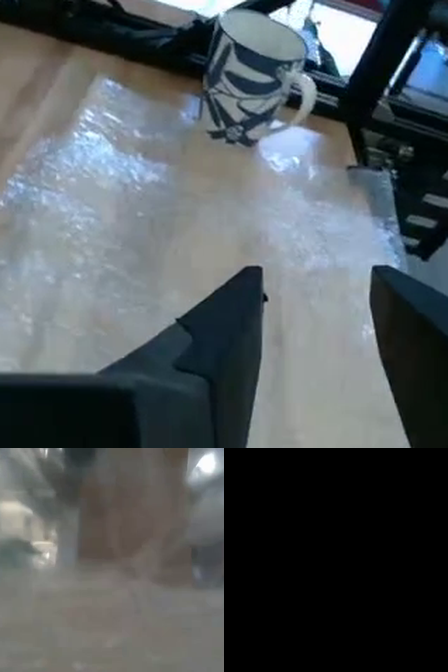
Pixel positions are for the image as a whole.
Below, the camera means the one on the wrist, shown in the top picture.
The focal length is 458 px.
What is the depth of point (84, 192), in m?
0.337
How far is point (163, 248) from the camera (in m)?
0.325
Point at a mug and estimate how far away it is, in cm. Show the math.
Pixel: (253, 81)
Endpoints: (251, 145), (271, 19)
Apparent span = sqrt((271 - 251)^2 + (145 - 19)^2) = 128 px
Real span ≈ 11.4 cm
Distance = focal length * real span / apparent span = 458 * 11.4 / 128 = 40.8 cm
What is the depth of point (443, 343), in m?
0.068
